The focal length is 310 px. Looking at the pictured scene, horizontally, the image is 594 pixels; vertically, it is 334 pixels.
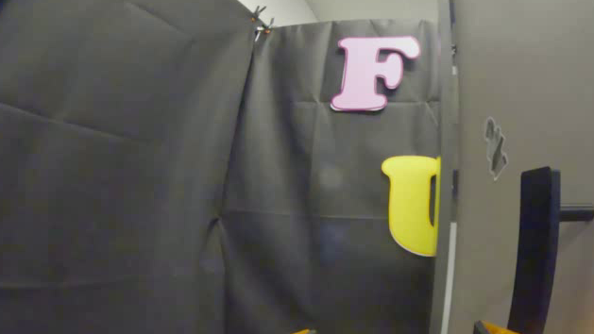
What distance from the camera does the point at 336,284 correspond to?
3.023 ft

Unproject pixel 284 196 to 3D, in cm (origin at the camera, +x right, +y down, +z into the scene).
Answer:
(-4.5, 11.5, 104.8)

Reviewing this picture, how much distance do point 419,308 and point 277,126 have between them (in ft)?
2.90

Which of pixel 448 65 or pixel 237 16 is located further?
pixel 237 16

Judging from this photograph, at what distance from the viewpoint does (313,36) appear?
123.9 centimetres

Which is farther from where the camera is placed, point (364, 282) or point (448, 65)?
point (364, 282)

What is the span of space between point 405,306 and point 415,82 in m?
0.90

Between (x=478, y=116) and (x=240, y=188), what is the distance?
921 mm

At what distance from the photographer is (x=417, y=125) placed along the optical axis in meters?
0.97

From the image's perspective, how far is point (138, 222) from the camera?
2.487 ft

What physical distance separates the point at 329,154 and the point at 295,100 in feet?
0.95

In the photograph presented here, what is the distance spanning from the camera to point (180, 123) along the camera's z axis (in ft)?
3.08

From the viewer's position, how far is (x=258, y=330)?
953mm

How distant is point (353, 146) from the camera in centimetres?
103.1

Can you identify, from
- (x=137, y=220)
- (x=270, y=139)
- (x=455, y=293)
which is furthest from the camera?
(x=270, y=139)

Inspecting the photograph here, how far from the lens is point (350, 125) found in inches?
41.58

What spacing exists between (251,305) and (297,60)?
3.570 ft

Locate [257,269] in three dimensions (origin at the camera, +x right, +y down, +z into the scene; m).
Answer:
(-0.157, 0.395, 1.003)

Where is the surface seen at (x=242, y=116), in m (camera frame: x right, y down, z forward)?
(-0.228, -0.225, 1.192)

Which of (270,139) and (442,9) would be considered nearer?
(442,9)

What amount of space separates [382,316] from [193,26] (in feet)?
4.31

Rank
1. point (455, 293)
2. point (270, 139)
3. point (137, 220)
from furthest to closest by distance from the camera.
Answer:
point (270, 139) > point (137, 220) > point (455, 293)

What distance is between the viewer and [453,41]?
375 millimetres
